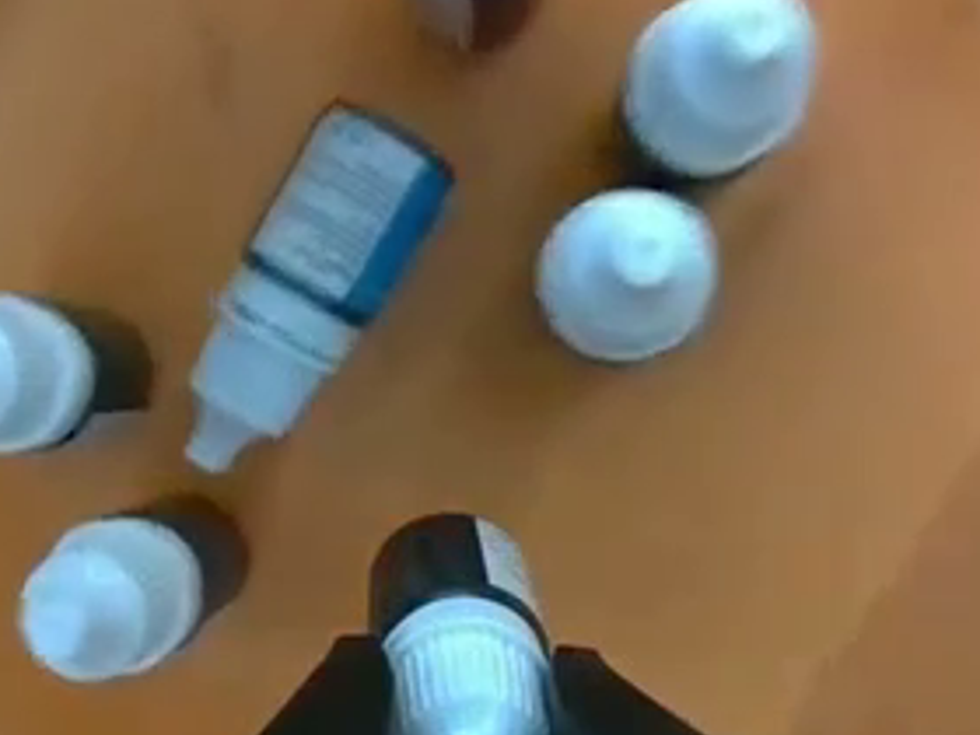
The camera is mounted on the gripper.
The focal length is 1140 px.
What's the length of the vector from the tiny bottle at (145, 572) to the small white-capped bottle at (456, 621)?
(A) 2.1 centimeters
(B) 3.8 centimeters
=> B
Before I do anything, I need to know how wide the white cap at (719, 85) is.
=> 2.1 centimeters
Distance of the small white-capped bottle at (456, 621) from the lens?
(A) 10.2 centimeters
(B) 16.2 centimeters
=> A
